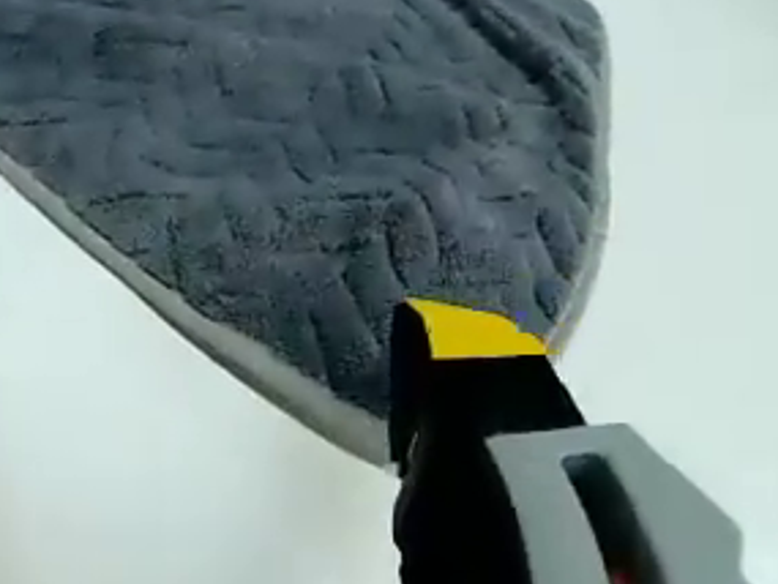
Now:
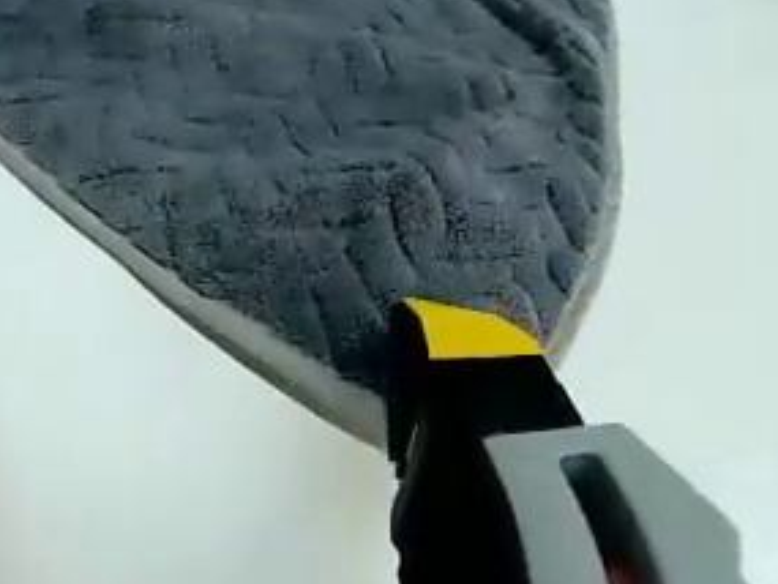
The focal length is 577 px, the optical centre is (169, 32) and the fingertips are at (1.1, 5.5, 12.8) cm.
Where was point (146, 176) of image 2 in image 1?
[153, 200]
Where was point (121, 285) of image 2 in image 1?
[125, 302]
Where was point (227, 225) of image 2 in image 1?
[231, 249]
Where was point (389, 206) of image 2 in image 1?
[384, 233]
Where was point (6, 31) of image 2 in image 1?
[15, 50]
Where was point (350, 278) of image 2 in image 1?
[347, 302]
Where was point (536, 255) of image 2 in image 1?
[524, 282]
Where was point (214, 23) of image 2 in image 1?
[219, 48]
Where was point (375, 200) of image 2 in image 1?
[372, 227]
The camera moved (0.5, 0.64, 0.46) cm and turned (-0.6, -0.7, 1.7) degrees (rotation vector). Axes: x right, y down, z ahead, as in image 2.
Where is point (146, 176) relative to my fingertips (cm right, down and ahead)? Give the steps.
Match in image 1: (153, 200)
Lens distortion: small
Without the rotation = (153, 200) rotated by (0.6, 0.7, -1.7) degrees = (165, 194)
Parallax in x = 165 - 146 = 19 px
Pixels from centre = 165 - 169 = -4 px
Depth = (focal length * move right - pixels from centre * move ahead) / parallax = (577 * 0.5 - (-4) * 0.46) / 19 = (288.5 - (-1.84)) / 19 = 290.34 / 19 = 15.3 cm
Right of the camera = (x - centre x) * depth / focal length = (146 - 169) * 15.3 / 577 = -0.6 cm
Down from the camera = (y - centre y) * depth / focal length = (176 - 32) * 15.3 / 577 = 3.8 cm
From the fingertips = (right, down, depth) - fingertips = (-0.6, 3.8, 15.3) - (1.1, 5.5, 12.8) = (-1.7, -1.7, 2.5) cm
Between the fingers? no
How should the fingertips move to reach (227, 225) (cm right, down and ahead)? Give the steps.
Match in image 1: (231, 249)
Lens distortion: too large to triangulate
Estimated depth: about 14.5 cm
Right of the camera: about 1.5 cm
Down from the camera: about 5.1 cm
From the fingertips = (right, down, depth) - fingertips = (1.5, 5.1, 14.5) - (1.1, 5.5, 12.8) = (0.4, -0.4, 1.7) cm
Between the fingers? no
